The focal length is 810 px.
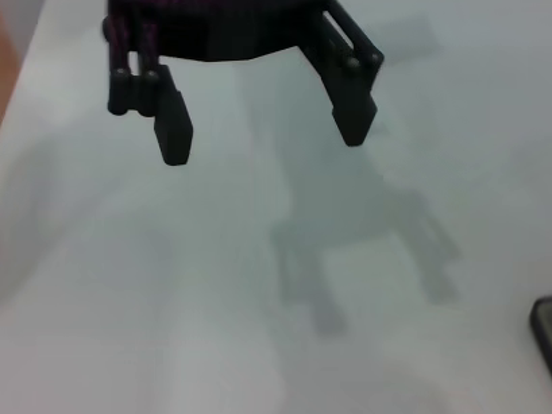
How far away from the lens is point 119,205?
49.7 centimetres

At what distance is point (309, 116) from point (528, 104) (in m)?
0.147

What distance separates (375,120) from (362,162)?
40mm

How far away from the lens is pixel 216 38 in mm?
372

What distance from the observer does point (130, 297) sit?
458 millimetres

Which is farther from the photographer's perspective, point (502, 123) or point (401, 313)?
point (502, 123)

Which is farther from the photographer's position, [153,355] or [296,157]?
[296,157]

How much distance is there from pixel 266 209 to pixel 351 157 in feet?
0.222

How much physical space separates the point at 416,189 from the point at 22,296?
0.236 metres

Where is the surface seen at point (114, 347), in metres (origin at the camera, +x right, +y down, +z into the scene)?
(-0.086, 0.075, 0.440)

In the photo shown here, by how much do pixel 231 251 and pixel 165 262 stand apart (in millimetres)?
38

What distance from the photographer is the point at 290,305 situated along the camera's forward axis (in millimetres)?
451

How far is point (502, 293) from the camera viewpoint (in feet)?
1.467

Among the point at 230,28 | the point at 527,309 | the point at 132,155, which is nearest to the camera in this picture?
the point at 230,28

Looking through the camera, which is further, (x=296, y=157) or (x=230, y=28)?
(x=296, y=157)

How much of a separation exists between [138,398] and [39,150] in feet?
0.616

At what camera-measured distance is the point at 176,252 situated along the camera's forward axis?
18.73 inches

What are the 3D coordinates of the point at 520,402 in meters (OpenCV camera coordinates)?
(0.122, 0.098, 0.408)

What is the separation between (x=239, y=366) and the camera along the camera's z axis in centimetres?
43.0

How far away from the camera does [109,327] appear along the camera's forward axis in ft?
1.465

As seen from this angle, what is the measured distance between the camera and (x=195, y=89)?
55.9cm

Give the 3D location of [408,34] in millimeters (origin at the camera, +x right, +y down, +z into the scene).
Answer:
(97, -127, 599)

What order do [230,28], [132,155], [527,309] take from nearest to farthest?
[230,28] < [527,309] < [132,155]
